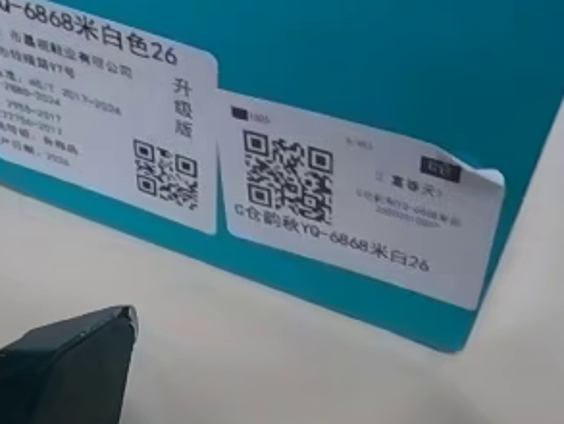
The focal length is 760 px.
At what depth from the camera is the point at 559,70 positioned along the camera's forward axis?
108 millimetres

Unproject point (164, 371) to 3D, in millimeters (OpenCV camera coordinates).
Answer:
(-24, 33, 154)

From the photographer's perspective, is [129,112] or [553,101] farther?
[129,112]

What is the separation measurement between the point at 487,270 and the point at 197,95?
0.203 feet

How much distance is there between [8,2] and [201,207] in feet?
0.170

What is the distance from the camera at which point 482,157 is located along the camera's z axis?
0.402ft

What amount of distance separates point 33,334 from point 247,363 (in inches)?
2.96

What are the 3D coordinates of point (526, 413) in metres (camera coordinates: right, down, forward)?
(0.051, 0.042, 0.151)

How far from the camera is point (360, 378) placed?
0.510ft

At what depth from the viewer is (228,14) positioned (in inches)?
4.94

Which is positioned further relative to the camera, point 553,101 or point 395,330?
point 395,330

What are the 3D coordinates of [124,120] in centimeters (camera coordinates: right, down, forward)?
(-3.0, -1.7, 15.2)

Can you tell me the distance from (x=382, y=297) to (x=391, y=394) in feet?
0.066

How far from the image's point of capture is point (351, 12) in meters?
0.116

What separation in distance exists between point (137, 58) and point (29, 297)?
0.193 feet

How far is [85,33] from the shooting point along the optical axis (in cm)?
14.1

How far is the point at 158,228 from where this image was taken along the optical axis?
6.72 inches

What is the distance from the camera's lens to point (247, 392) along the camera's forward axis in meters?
0.152

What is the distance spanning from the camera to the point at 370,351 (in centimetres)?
16.0
